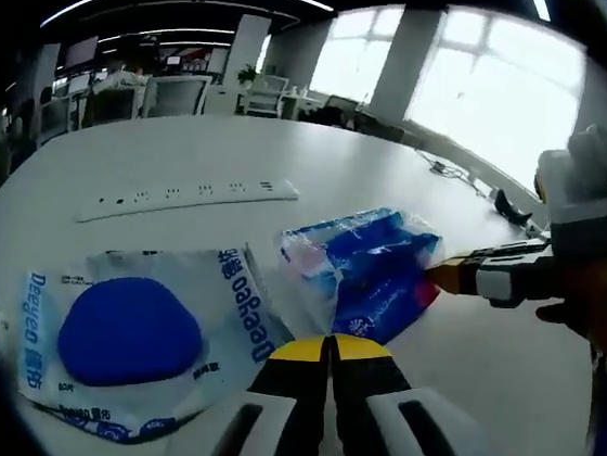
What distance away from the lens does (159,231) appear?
0.191 m

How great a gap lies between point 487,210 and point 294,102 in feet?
8.925

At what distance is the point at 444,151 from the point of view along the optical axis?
6.110ft

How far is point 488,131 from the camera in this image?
1.464m

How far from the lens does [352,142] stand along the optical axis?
722 millimetres

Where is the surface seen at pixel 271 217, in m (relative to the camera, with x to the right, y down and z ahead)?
(-0.035, -0.011, 0.251)

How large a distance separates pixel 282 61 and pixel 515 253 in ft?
19.065

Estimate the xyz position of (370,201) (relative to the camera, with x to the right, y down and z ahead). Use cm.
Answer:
(10.5, -4.2, 35.1)

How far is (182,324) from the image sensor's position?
11.7cm

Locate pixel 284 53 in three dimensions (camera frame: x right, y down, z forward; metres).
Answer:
(-0.543, -4.095, 4.271)

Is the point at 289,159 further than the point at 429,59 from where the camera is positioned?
No

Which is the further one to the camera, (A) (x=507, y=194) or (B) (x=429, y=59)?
(B) (x=429, y=59)

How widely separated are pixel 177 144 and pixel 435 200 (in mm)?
568

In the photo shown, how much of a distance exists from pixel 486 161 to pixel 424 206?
6.117 ft

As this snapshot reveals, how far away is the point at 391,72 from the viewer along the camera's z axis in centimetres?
225.8

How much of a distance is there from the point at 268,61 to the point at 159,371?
632.4 cm

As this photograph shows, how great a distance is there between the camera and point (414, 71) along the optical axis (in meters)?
1.976

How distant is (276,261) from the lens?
19.8 centimetres

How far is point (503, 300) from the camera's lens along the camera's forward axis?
0.352 ft

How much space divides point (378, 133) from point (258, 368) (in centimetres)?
245.0

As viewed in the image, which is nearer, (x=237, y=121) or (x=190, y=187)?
(x=190, y=187)

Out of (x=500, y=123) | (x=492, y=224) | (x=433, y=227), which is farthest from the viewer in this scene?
(x=500, y=123)

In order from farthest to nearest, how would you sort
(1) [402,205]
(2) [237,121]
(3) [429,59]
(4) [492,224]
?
(3) [429,59], (2) [237,121], (4) [492,224], (1) [402,205]
